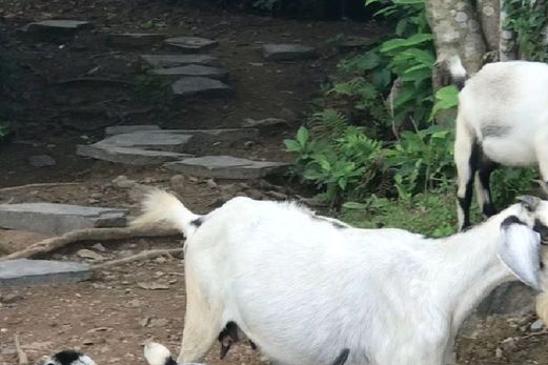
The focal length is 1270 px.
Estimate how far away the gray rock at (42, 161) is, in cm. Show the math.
Edges: (29, 163), (55, 160)
Real size: about 21.4 cm
Size in pixels = sqrt((55 - 29)^2 + (163 - 160)^2) = 26 px
Distance = focal length * real size / size in pixels = 1270 * 21.4 / 26 = 1045.3 cm
